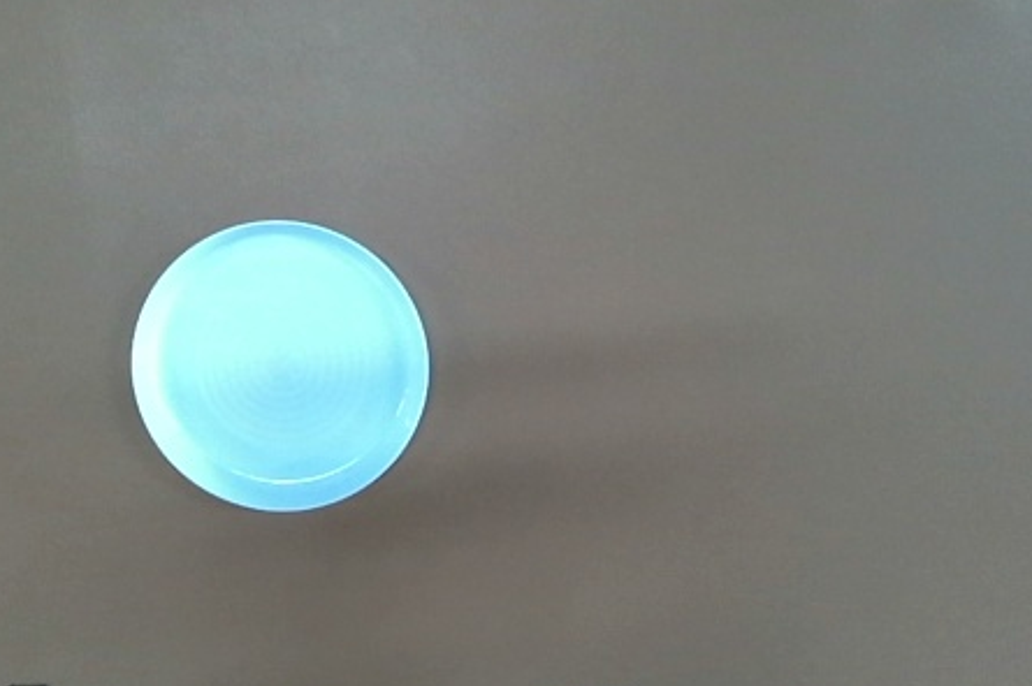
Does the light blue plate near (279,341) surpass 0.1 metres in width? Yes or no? Yes.
